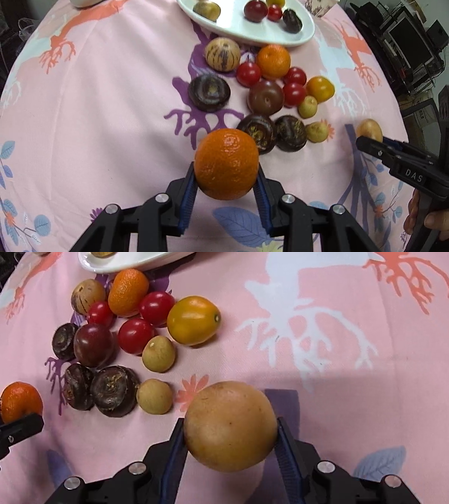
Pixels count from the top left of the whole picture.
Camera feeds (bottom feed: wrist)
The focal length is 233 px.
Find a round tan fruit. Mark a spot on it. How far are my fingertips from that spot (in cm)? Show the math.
Where the fingertips would meet: at (235, 429), depth: about 12.9 cm
Round tan fruit: at (230, 430), depth: about 9.6 cm
Ahead = object depth - fingertip depth = 9.6 - 12.9 = -3.3 cm
Right of the fingertips: about -0.2 cm
Down from the fingertips: about -0.9 cm
Total distance = sqrt(ahead^2 + right^2 + down^2) = sqrt((-3.3)^2 + (-0.2)^2 + (-0.9)^2) = 3.4 cm
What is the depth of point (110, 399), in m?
0.16
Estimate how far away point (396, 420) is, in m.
0.13
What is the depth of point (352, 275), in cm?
17.5
